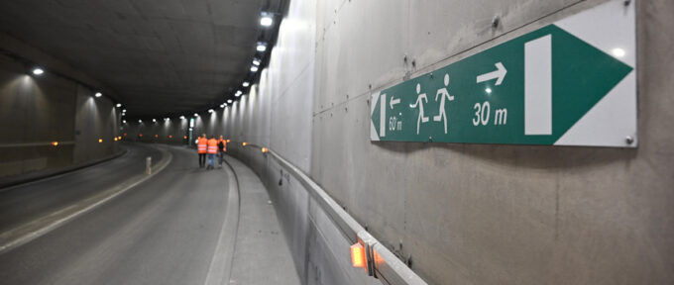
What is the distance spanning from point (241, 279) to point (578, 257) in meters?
4.41

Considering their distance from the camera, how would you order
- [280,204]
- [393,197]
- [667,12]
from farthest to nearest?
[280,204] > [393,197] > [667,12]

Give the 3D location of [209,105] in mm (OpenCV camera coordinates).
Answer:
(-13663, -3987, 33344)

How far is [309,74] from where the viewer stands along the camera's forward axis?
4918 mm

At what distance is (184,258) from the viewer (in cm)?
498

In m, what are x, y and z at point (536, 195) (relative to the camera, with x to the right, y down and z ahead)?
(0.63, 0.17, 0.98)

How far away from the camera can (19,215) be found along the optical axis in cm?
687

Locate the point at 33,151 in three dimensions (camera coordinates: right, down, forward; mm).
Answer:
(-12706, 394, 13000)

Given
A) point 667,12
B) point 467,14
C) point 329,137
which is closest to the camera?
point 667,12

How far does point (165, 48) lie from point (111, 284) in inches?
447

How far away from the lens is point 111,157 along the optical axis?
2223cm

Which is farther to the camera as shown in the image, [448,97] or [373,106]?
[373,106]

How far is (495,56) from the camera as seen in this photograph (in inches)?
44.8

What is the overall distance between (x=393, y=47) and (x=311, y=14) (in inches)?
131

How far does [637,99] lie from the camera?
2.43 ft

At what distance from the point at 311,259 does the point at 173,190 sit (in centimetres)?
827

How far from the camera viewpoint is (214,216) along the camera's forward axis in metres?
7.44

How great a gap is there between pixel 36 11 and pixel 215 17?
513 centimetres

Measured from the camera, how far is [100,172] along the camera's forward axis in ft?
47.7

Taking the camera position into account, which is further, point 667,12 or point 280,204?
point 280,204

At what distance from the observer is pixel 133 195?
9.34 metres

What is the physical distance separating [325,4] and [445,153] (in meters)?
3.19

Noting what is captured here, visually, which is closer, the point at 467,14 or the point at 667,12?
the point at 667,12
